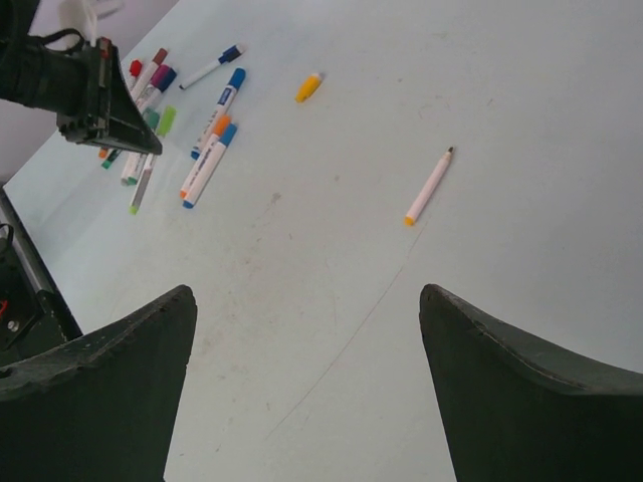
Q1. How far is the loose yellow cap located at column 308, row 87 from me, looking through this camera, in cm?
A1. around 52.0 centimeters

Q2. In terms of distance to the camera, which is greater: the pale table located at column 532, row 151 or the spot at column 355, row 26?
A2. the spot at column 355, row 26

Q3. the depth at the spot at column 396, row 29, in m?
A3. around 0.516 meters

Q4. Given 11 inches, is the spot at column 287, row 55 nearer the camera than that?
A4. no

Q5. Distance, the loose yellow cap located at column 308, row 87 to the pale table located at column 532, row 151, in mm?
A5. around 265 millimeters

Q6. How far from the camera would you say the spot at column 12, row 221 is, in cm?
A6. around 67.2 centimeters

